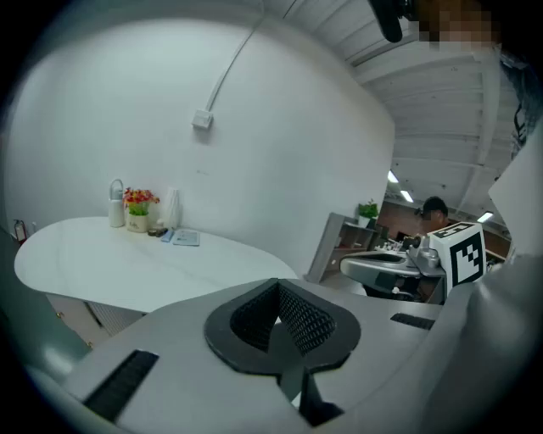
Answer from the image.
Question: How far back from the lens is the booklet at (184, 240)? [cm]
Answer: Roughly 50.5 cm from the viewpoint.

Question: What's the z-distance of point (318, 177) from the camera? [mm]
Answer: Maybe 891 mm.

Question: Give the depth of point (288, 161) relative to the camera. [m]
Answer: Around 0.774 m.

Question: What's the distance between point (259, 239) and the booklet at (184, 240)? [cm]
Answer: About 44.1 cm apart.

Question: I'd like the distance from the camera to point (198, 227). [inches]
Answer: Approximately 26.1 in.

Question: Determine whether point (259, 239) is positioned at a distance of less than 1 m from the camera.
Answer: yes

